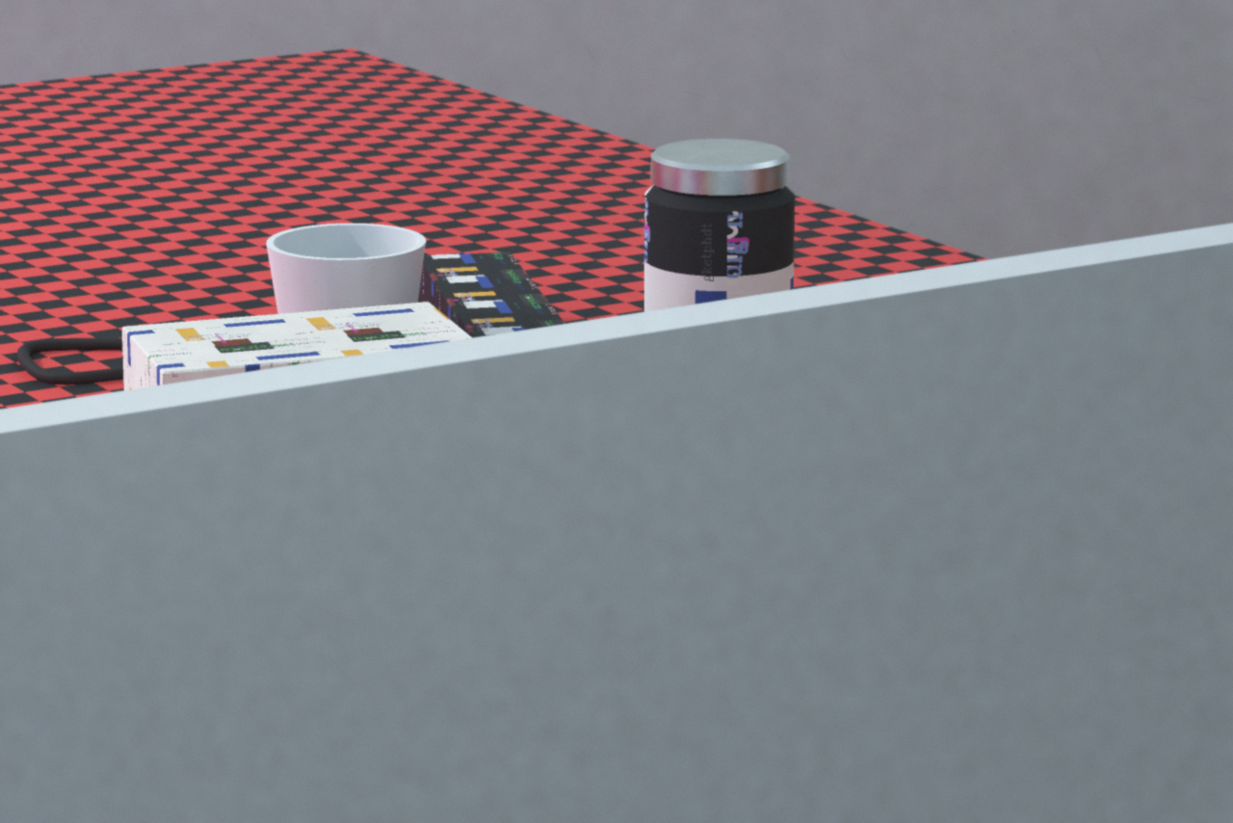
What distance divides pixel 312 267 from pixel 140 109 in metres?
0.753

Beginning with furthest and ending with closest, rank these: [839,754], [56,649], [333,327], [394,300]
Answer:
[394,300], [333,327], [839,754], [56,649]

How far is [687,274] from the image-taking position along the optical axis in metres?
1.714

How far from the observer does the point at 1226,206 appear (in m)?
4.227

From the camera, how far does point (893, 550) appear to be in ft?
3.618

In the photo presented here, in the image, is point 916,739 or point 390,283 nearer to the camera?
point 916,739

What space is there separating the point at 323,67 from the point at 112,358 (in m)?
0.759

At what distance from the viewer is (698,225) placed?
1.706m

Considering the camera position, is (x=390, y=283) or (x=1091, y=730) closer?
(x=1091, y=730)

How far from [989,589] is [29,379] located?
0.795 meters

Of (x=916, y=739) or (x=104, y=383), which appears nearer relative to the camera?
(x=916, y=739)

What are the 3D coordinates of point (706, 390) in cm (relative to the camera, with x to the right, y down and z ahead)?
(2.5, -0.6, 105.5)

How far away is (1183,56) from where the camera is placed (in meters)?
4.184

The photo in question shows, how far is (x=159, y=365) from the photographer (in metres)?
1.567

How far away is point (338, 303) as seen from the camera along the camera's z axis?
5.656ft

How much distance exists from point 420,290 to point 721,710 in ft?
2.767

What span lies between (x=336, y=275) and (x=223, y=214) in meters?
0.448

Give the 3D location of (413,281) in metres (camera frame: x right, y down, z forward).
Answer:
(-0.092, -0.059, 1.742)

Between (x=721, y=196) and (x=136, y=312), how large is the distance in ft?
1.233

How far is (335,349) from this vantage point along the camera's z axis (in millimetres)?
1592

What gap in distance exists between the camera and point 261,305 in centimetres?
195.5

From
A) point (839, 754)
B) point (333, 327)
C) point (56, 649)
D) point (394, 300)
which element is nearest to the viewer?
point (56, 649)

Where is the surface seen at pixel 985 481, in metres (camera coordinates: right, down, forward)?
(0.108, 0.020, 1.115)
